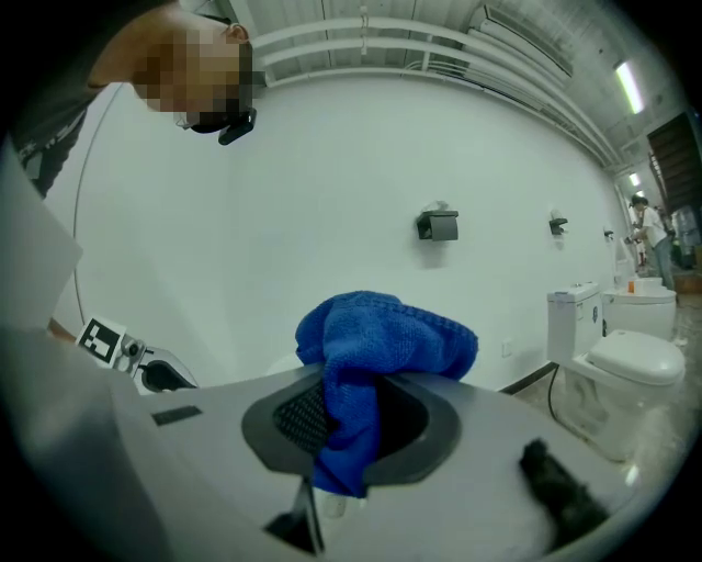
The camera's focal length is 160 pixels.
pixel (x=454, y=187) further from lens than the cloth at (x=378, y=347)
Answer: Yes.
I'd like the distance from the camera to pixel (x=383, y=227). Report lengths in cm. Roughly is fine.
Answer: It's roughly 76 cm from the lens.
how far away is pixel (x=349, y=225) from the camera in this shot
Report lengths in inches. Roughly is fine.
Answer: The camera is 30 in from pixel (x=349, y=225).
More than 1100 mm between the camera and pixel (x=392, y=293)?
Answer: No.
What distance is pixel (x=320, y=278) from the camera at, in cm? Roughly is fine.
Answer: Its depth is about 76 cm.
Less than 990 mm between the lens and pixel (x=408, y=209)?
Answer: Yes.
